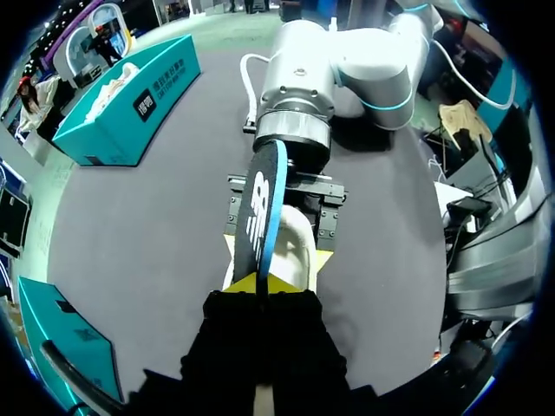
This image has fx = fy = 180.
The surface at (287,82) sits 172 mm from the camera.
From the camera's viewpoint, the closer of the surface at (316,178) and the surface at (216,80) is the surface at (316,178).
Comparing how far the surface at (169,113) and the surface at (235,161) are from the camera, the farther is the surface at (169,113).
Comparing the surface at (356,155) and the surface at (319,141), the more distant object is the surface at (356,155).
As the crow flies, the surface at (169,113) to the surface at (356,155) is 419 mm.
